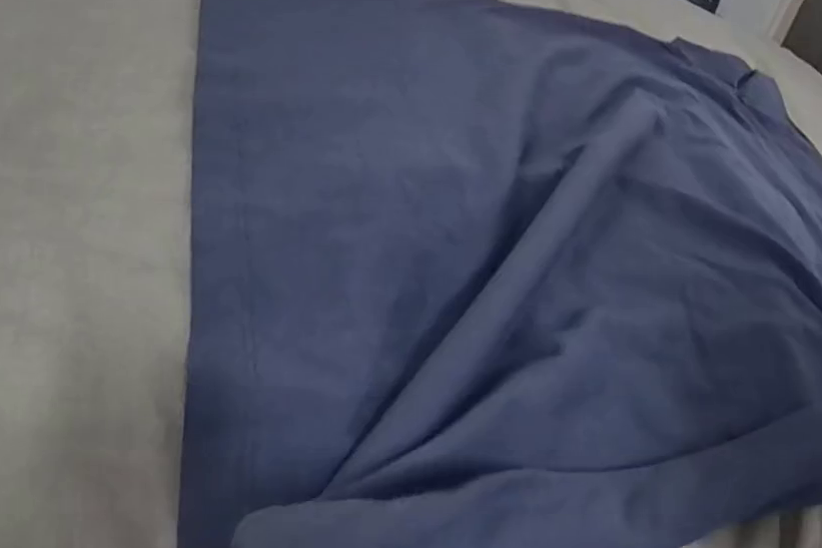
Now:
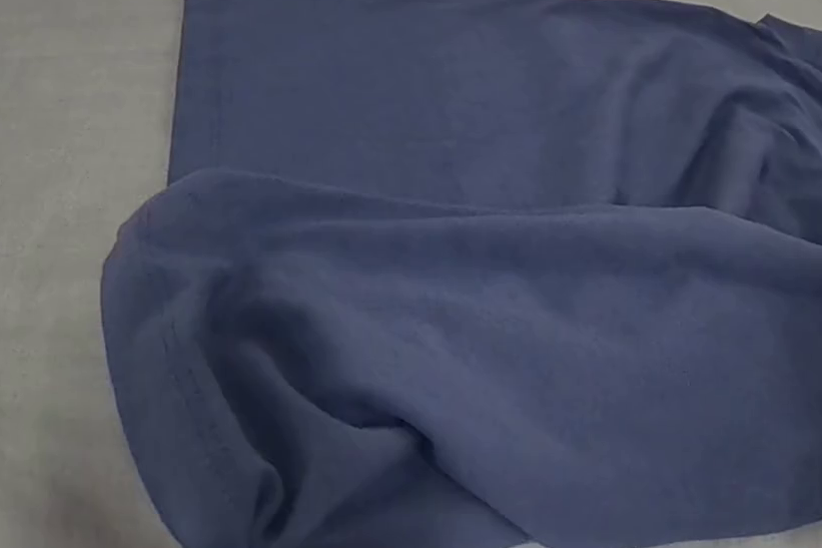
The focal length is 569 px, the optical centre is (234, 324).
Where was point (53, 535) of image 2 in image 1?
[108, 262]
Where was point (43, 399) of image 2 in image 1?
[102, 181]
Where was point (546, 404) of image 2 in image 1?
[483, 217]
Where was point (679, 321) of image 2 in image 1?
[582, 187]
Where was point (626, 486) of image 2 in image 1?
[552, 280]
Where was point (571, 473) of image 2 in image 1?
[507, 260]
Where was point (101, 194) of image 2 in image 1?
[146, 75]
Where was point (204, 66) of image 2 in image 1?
[222, 13]
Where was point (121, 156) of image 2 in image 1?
[160, 56]
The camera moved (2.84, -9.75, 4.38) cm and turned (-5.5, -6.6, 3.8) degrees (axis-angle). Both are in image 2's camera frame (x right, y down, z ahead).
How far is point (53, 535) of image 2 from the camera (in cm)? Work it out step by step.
In image 1: (108, 262)
Lens distortion: too large to triangulate
Estimated depth ≈ 15.0 cm
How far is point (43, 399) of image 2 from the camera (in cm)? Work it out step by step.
In image 1: (102, 181)
Lens distortion: too large to triangulate
Estimated depth ≈ 17.1 cm
